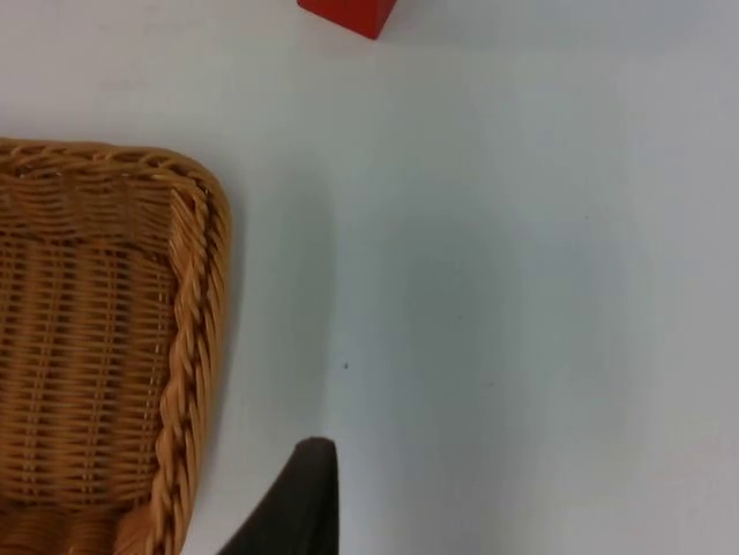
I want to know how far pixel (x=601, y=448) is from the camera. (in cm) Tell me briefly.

Depth: 34.4 centimeters.

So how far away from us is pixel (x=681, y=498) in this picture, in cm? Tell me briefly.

33.9 centimeters from the camera.

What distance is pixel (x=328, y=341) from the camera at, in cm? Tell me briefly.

The camera is 35.7 centimeters from pixel (x=328, y=341).

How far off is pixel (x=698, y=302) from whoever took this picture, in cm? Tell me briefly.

The depth is 35.9 centimeters.

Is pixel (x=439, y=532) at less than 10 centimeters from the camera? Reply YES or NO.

NO

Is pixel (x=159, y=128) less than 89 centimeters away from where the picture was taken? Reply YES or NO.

YES

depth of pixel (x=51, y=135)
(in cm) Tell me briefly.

The depth is 38.2 centimeters.

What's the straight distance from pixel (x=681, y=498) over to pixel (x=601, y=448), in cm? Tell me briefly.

About 4.3 centimeters, straight-line.

